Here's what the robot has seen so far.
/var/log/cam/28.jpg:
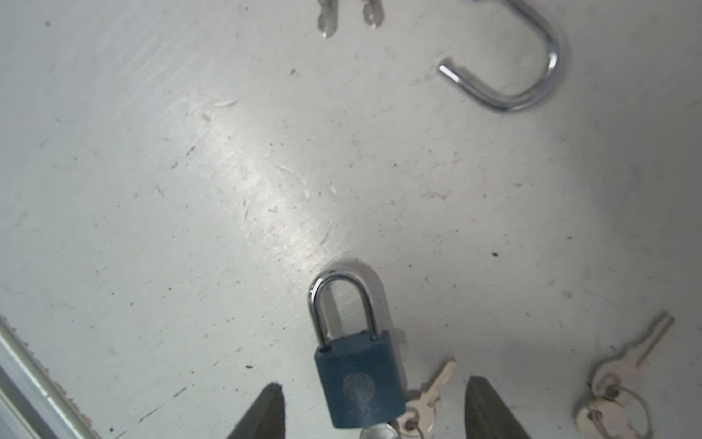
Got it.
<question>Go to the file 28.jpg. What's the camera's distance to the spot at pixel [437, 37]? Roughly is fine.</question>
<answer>approximately 10 centimetres</answer>
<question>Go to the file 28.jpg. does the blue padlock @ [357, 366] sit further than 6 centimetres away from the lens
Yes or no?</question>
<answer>yes</answer>
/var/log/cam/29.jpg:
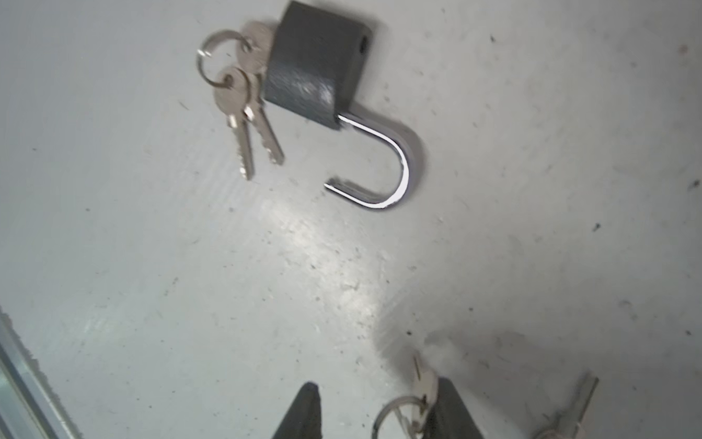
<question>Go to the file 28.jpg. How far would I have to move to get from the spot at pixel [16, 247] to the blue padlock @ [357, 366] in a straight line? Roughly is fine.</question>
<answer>approximately 13 centimetres</answer>
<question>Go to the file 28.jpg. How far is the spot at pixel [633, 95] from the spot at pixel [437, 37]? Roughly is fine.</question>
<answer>approximately 5 centimetres</answer>
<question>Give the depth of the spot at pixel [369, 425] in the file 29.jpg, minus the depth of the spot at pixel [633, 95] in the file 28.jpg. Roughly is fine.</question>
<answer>3 centimetres</answer>
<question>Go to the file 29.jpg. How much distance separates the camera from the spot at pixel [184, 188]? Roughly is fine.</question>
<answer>approximately 15 centimetres</answer>
